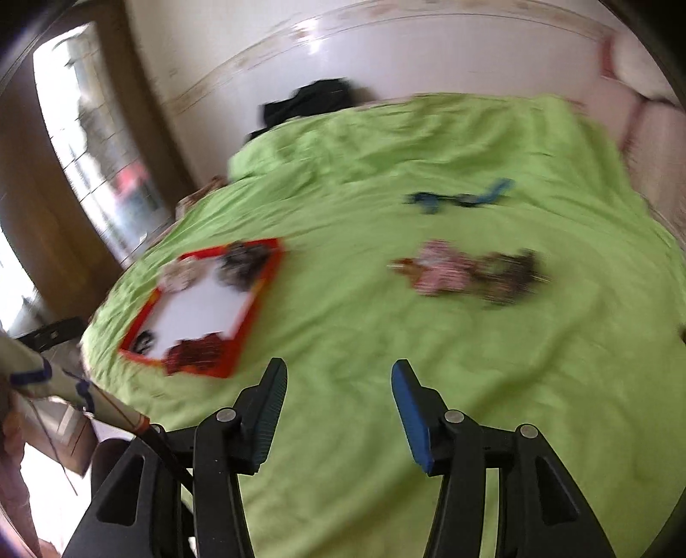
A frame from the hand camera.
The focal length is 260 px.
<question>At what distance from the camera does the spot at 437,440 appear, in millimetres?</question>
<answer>69 millimetres</answer>
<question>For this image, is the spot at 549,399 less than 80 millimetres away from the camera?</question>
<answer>no</answer>
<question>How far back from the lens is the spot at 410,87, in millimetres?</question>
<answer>634 millimetres</answer>
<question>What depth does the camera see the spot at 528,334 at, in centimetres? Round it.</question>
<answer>23 centimetres</answer>
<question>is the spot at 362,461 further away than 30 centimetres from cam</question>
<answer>no</answer>
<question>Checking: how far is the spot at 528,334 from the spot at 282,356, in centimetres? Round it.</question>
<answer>28 centimetres</answer>
